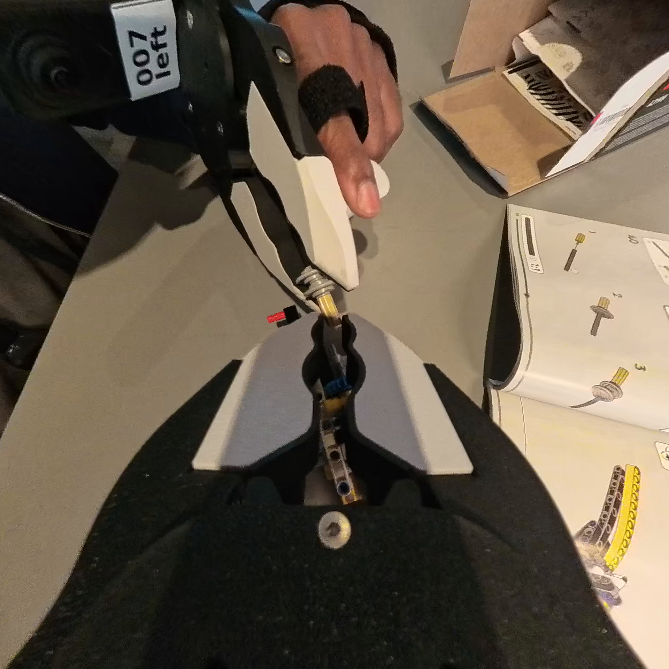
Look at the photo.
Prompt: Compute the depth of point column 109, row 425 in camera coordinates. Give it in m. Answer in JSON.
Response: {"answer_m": 0.194}

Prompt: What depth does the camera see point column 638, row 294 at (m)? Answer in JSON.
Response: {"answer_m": 0.187}

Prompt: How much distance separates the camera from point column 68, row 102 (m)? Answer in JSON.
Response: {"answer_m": 0.123}

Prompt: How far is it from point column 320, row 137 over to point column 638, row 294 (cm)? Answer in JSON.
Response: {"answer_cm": 22.7}

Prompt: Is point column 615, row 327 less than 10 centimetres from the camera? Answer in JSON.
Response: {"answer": false}

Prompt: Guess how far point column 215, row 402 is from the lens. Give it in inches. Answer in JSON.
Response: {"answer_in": 3.1}

